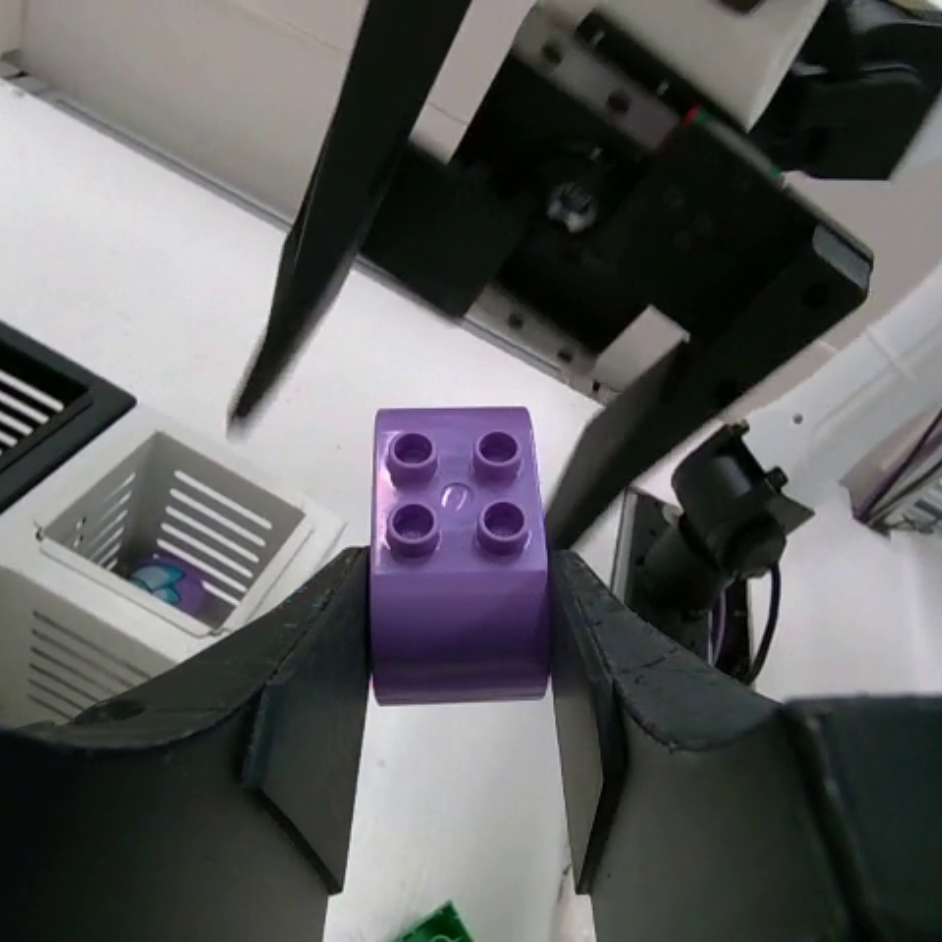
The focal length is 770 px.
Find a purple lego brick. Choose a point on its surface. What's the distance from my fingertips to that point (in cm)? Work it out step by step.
Where the fingertips would meet: at (458, 565), depth ≈ 14.9 cm
Purple lego brick: at (458, 550), depth ≈ 13.5 cm
Forward = object depth − fingertip depth = 13.5 − 14.9 = -1.4 cm
Right of the fingertips ≈ 0.1 cm
Down from the fingertips ≈ -0.4 cm
Total distance = √(forward² + right² + down²) = √((-1.4)² + 0.1² + (-0.4)²) = 1.5 cm
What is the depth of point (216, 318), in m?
0.610
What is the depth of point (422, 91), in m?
0.176
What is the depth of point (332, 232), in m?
0.188
